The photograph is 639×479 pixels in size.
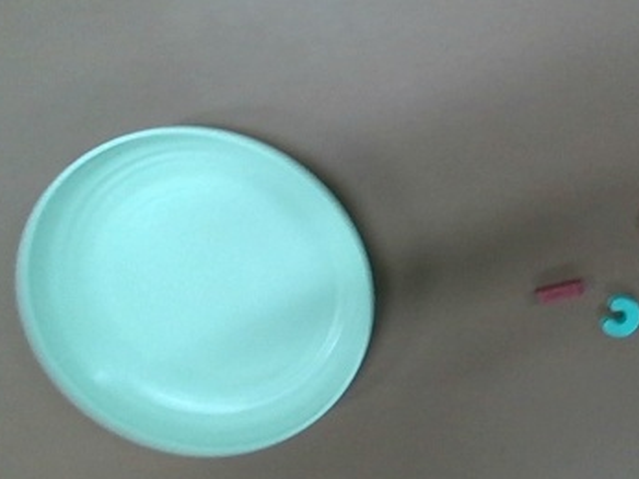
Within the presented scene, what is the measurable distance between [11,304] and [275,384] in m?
0.164

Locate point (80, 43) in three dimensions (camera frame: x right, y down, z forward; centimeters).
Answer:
(-12.8, -10.6, 40.6)

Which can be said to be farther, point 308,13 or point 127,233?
point 127,233

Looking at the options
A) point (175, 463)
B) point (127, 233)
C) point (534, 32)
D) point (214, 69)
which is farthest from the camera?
point (175, 463)

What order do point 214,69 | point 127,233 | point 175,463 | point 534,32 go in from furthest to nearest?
point 175,463 → point 127,233 → point 214,69 → point 534,32

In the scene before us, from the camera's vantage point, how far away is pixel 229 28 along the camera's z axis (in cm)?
39.5

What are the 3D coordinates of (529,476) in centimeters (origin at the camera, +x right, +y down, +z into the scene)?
(13.7, 15.5, 45.1)

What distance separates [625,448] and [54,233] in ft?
1.219

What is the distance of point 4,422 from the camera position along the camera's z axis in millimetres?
478

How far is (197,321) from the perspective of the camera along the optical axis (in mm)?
438

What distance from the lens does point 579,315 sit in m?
0.418

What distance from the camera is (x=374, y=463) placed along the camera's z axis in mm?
460

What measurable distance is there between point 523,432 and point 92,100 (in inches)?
12.77

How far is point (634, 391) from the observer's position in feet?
1.400

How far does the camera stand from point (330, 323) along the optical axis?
0.424 metres

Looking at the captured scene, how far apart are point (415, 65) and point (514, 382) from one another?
20.3cm

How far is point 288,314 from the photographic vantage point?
1.411ft

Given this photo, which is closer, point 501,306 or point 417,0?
point 417,0

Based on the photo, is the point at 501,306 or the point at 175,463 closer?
the point at 501,306

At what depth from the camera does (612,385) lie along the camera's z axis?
428 millimetres

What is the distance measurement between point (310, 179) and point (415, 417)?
17.0 centimetres

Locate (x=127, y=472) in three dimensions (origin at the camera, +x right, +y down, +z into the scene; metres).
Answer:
(-0.122, 0.150, 0.480)

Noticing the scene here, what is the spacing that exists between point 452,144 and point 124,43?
187mm
